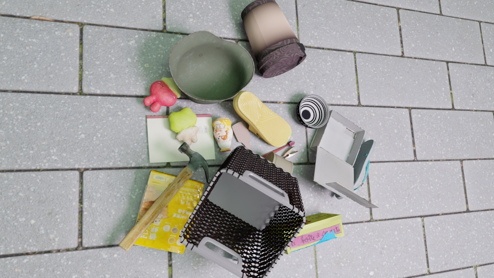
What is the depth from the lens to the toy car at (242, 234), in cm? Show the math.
Edge pixels: (228, 233), (258, 233)
Physical span parallel to the image plane: about 9.8 cm
Span in pixels = 258 - 228 = 30 px
Focal length: about 350 px
Distance from the camera = focal length * physical span / span in pixels = 350 * 9.8 / 30 = 114.3 cm
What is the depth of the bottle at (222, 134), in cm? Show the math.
Edge pixels: (220, 117), (225, 151)
Physical span parallel to the image plane: about 11.2 cm
Span in pixels = sqrt((225 - 220)^2 + (151 - 117)^2) = 34 px
Distance from the camera = focal length * physical span / span in pixels = 350 * 11.2 / 34 = 115.3 cm
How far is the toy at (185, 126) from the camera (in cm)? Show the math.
Edge pixels: (188, 106), (188, 145)
Physical span parallel to the image plane: about 11.9 cm
Span in pixels = 145 - 106 = 39 px
Distance from the camera = focal length * physical span / span in pixels = 350 * 11.9 / 39 = 106.8 cm
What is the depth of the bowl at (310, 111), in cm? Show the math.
Edge pixels: (312, 94), (312, 128)
Physical span parallel to the image plane: about 12.1 cm
Span in pixels = 128 - 94 = 34 px
Distance from the camera = focal length * physical span / span in pixels = 350 * 12.1 / 34 = 124.6 cm
